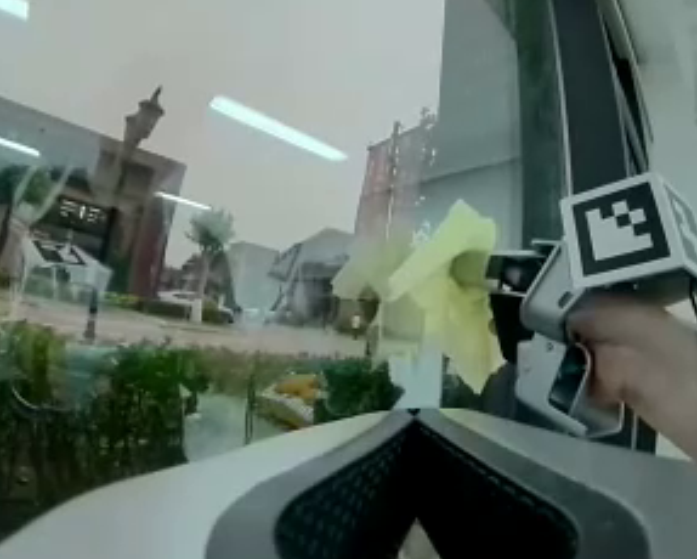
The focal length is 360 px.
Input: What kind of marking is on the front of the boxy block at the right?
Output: It has a blocky black-and-white square marker pattern.
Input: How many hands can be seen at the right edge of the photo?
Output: One hand can be seen there.
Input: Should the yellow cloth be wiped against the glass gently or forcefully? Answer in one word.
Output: Gently
Input: How much deeper does the spot at [137, 18] sit in the image than the spot at [654, 215] (cm)? Just the number.
Output: 18.5
